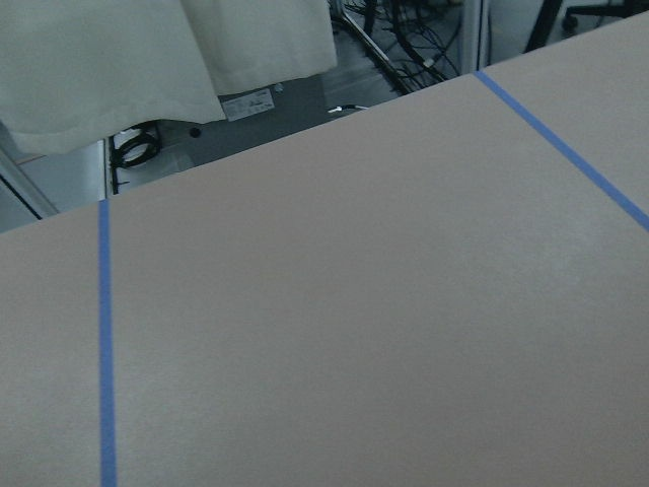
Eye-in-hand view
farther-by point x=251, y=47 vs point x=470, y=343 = 414 mm
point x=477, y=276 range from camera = 340 mm
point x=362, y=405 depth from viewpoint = 296 mm
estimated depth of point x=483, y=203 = 381 mm
